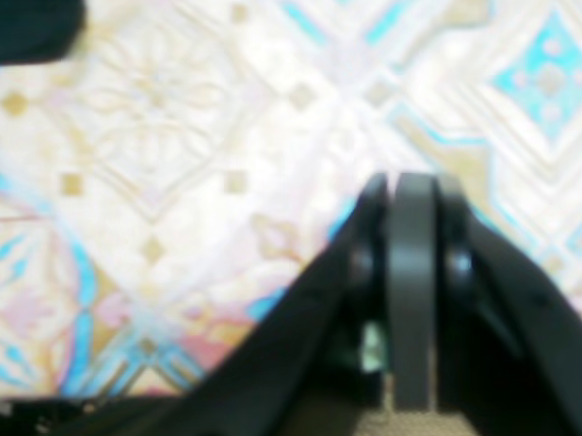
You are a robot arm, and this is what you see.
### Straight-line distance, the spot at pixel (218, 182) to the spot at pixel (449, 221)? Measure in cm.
A straight line from the spot at pixel (218, 182) to the spot at pixel (449, 221) would be 9.9 centimetres long.

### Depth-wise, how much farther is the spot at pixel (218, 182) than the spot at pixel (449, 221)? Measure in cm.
Seen from the camera, the spot at pixel (218, 182) lies further off than the spot at pixel (449, 221) by about 8.5 centimetres.

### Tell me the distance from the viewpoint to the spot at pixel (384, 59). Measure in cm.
In camera coordinates, the spot at pixel (384, 59) has a depth of 16.9 centimetres.

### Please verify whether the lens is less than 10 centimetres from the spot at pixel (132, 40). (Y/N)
N.

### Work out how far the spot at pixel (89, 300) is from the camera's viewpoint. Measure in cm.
Measured from the camera, the spot at pixel (89, 300) is 19.1 centimetres away.

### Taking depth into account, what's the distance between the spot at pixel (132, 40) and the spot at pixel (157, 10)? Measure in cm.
The distance of the spot at pixel (132, 40) from the spot at pixel (157, 10) is about 1.2 centimetres.

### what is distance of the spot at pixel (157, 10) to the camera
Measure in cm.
Along the camera's viewing axis, the spot at pixel (157, 10) is 19.1 centimetres out.

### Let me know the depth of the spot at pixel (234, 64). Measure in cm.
The image puts the spot at pixel (234, 64) at a depth of 18.3 centimetres.

